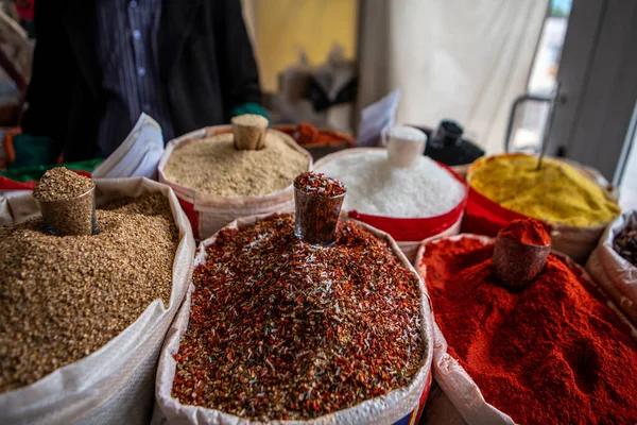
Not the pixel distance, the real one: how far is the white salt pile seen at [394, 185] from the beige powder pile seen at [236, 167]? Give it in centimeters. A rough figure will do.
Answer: 30
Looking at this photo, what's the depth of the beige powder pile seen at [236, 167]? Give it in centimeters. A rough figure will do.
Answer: 95
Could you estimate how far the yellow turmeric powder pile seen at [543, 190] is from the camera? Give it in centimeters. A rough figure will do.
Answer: 104
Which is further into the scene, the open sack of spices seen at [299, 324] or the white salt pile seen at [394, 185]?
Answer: white salt pile
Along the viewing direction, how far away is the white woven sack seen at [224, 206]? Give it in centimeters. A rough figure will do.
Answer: 86
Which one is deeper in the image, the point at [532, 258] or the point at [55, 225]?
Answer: point at [532, 258]
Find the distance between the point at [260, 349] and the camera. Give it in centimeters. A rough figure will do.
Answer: 67
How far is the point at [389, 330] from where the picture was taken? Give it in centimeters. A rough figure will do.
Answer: 69
